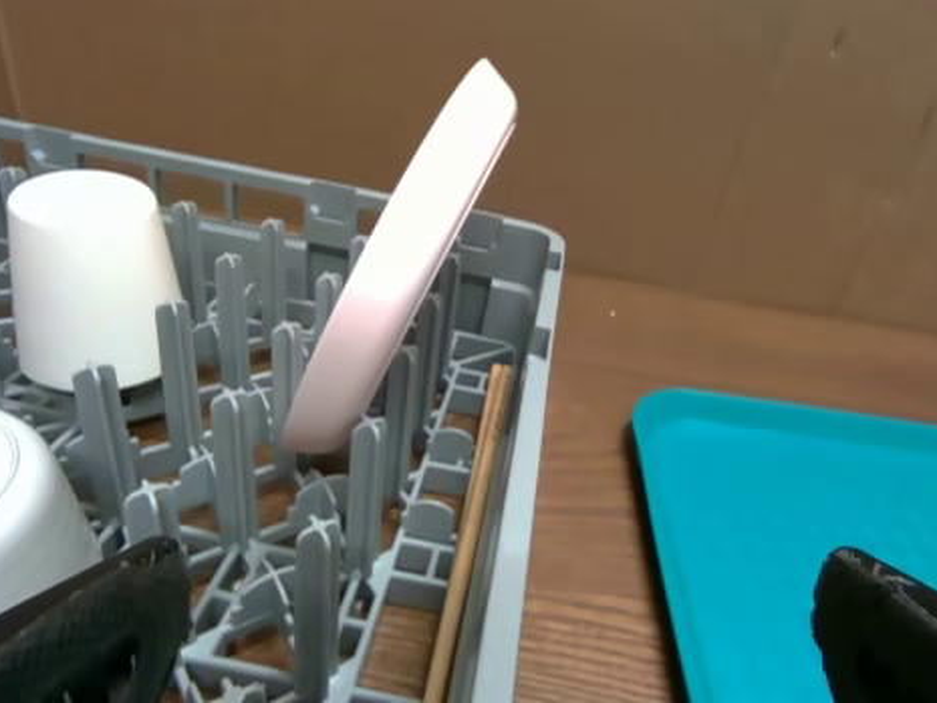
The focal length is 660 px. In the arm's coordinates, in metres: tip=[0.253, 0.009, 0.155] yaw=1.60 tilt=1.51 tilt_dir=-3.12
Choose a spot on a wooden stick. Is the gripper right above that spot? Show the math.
Wooden stick: pixel (438, 669)
Going straight down, the gripper lands: below the image
Gap right in the image ≈ 0.002 m
Gap up in the image ≈ 0.073 m
Image right, in the arm's axes = (cos(yaw), sin(yaw)) = (cos(1.60), sin(1.60)) = (-0.029, 1.000)
Image up, in the arm's axes = (-sin(yaw), cos(yaw)) = (-1.000, -0.029)
Move = gap right × image right + gap up × image up = 0.002 × (-0.029, 1.000) + 0.073 × (-1.000, -0.029) = (-0.073, 0.000) m
Goal = tip + move = (0.253, 0.009) + (-0.073, 0.000) = (0.180, 0.009) m
Length of the move = √((-0.073)² + 0.000²) = 0.073 m
Lined up (within 0.02 m)? 0.073 ≥ 0.02, so no
